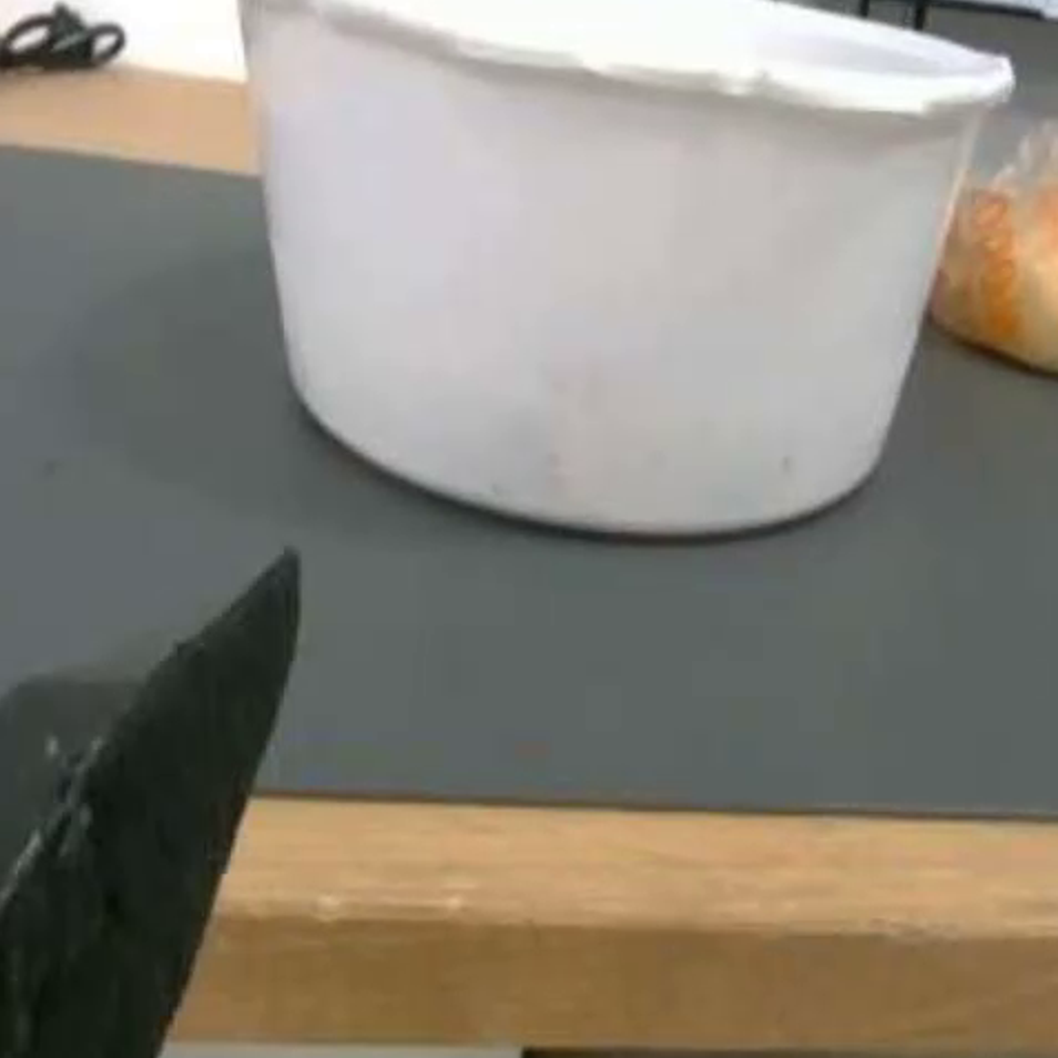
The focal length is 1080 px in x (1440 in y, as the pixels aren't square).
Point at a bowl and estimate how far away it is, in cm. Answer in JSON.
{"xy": [591, 251], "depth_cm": 25.0}
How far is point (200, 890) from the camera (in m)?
0.102
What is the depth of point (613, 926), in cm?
19.2
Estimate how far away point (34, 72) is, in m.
0.671
